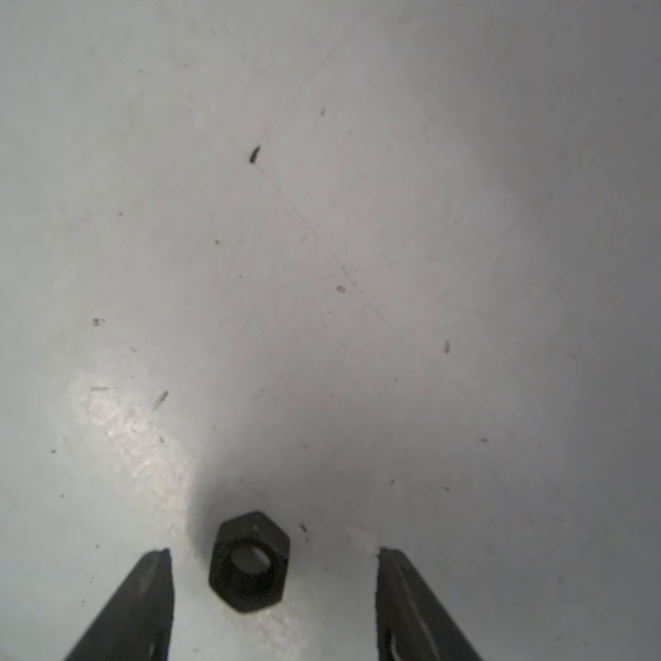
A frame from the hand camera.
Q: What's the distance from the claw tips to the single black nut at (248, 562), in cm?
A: 1.2cm
